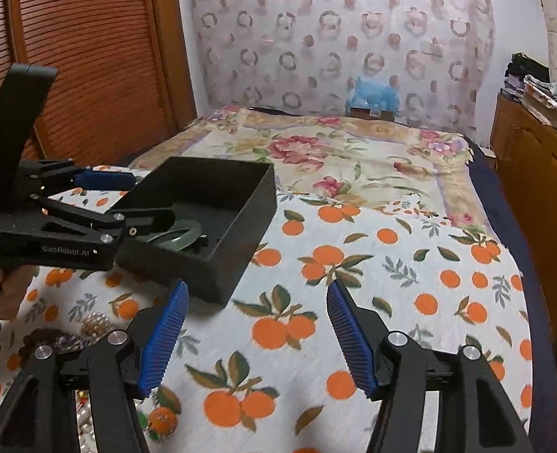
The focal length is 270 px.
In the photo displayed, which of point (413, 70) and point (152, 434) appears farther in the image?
point (413, 70)

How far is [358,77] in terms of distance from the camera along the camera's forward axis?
1.691 metres

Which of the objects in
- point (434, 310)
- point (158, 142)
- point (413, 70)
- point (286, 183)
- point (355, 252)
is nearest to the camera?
point (434, 310)

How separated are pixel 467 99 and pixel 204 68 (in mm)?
2110

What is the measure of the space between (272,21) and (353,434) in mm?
2173

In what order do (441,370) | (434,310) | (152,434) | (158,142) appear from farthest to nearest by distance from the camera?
(158,142) > (434,310) > (152,434) > (441,370)

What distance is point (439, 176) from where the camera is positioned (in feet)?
2.831

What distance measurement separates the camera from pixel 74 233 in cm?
10.9

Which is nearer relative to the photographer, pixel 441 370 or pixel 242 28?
pixel 441 370

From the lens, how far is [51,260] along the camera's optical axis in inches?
3.93

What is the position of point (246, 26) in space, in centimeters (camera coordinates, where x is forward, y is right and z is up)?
(163.9, -21.0, 151.5)

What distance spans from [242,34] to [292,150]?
53.57 inches

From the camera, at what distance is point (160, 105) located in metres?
1.172

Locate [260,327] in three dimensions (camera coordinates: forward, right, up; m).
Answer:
(0.189, -0.012, -0.074)

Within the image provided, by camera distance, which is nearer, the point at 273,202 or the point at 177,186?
the point at 273,202

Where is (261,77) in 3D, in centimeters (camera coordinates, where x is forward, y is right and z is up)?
(189.2, -11.7, 116.7)

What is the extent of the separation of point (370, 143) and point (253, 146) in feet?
1.657

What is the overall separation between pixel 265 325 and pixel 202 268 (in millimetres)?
63

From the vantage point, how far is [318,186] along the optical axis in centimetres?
82.9

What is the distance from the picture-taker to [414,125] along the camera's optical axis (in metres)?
1.712

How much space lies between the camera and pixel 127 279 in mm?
225

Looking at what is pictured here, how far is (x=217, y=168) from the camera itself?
273 millimetres

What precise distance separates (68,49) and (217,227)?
3.247ft
